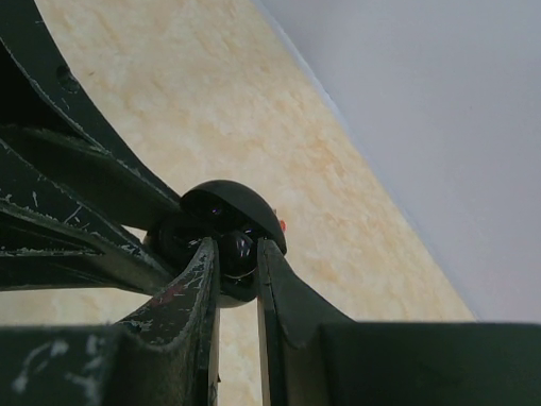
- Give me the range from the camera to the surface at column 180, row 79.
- 54.6 centimeters.
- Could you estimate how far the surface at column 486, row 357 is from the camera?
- 3.3 centimeters.
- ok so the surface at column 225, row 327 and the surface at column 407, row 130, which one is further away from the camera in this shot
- The surface at column 407, row 130.
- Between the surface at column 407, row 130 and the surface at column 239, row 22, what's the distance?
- 33.3 centimeters.
